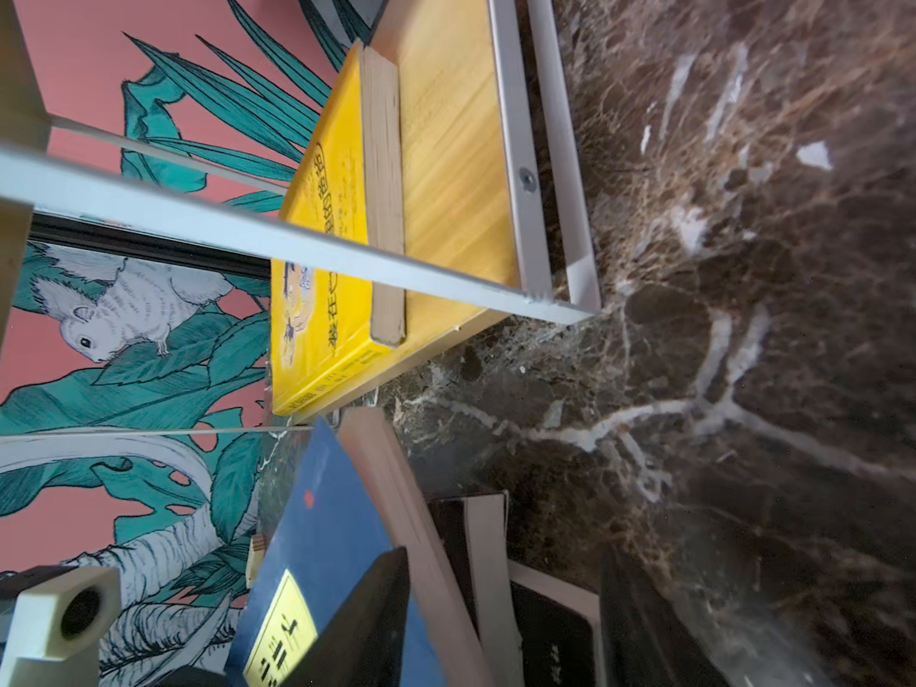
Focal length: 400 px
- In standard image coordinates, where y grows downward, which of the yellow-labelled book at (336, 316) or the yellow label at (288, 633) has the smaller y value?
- The yellow-labelled book.
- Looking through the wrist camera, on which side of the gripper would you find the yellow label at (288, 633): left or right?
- Left.
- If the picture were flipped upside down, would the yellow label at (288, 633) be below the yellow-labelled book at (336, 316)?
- No.
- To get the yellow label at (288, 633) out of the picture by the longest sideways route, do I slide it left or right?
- Right.
